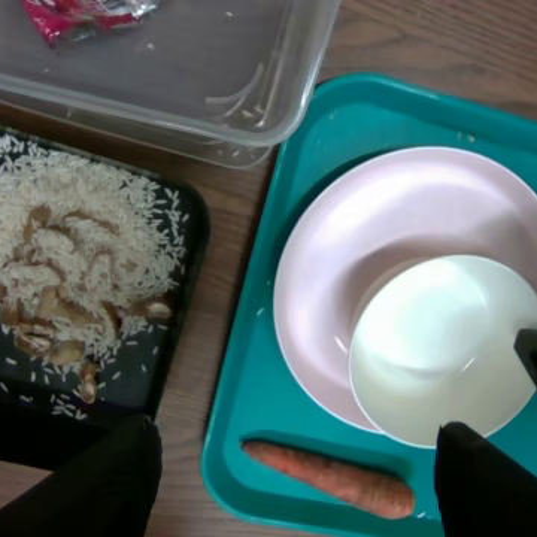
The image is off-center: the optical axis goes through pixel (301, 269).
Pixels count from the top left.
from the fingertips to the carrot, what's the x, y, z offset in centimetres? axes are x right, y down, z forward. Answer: (4.4, 11.3, 23.2)
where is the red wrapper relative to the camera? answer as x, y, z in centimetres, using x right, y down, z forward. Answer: (-10.8, -11.0, 21.9)
